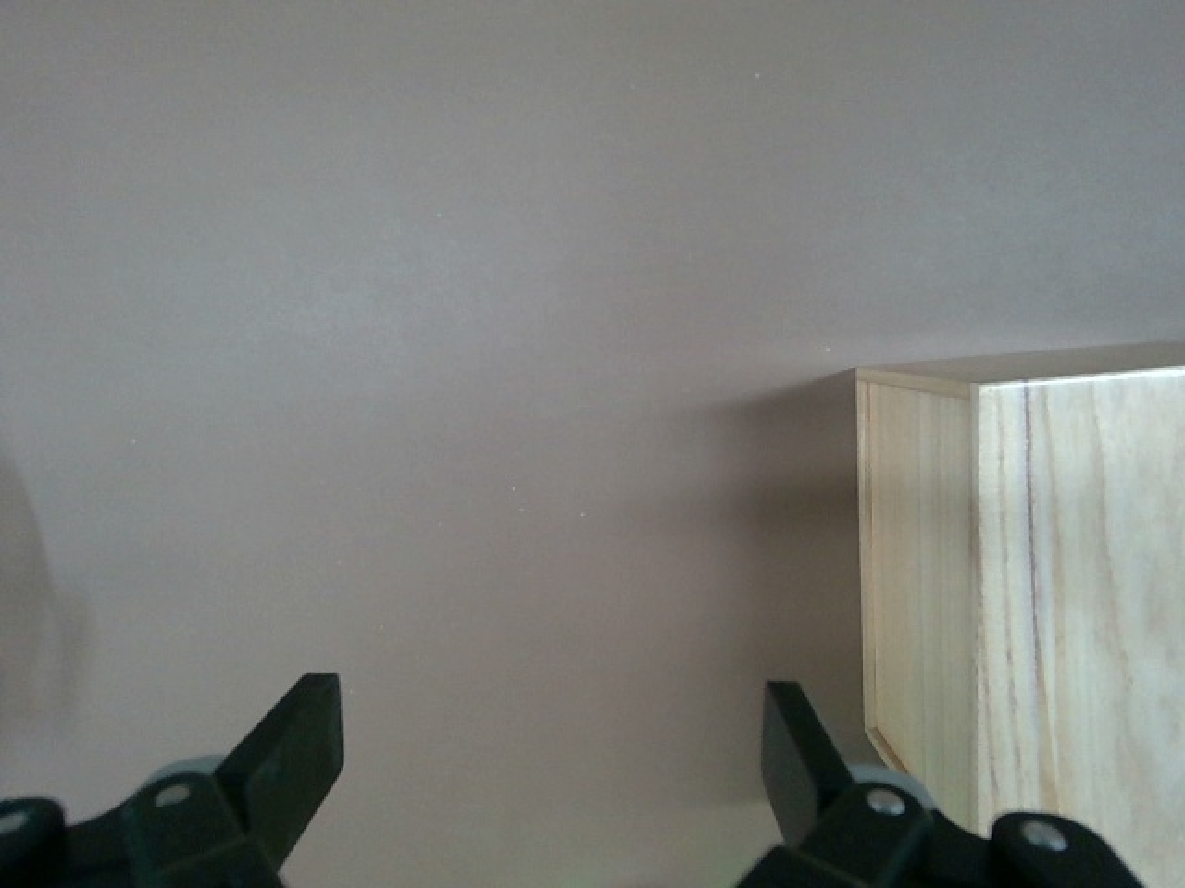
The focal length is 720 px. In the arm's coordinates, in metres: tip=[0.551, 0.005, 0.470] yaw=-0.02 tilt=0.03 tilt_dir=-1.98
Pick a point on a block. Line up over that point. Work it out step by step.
Block: at (1022, 498)
Spot straight below the gripper: (594, 457)
Error right in the image ≈ 0.262 m
Error up in the image ≈ -0.002 m
Image right, in the arm's axes = (cos(yaw), sin(yaw)) = (cos(-0.02), sin(-0.02)) = (1.000, -0.020)
Image up, in the arm's axes = (-sin(yaw), cos(yaw)) = (0.020, 1.000)
Move = error right × image right + error up × image up = 0.262 × (1.000, -0.020) + (-0.002) × (0.020, 1.000) = (0.262, -0.007) m
New position = tip + move = (0.551, 0.005) + (0.262, -0.007) = (0.813, -0.002) m
Distance to move = √(0.262² + (-0.007)²) = 0.262 m
Already lined up (within 0.02 m)? 0.262 ≥ 0.02, so no
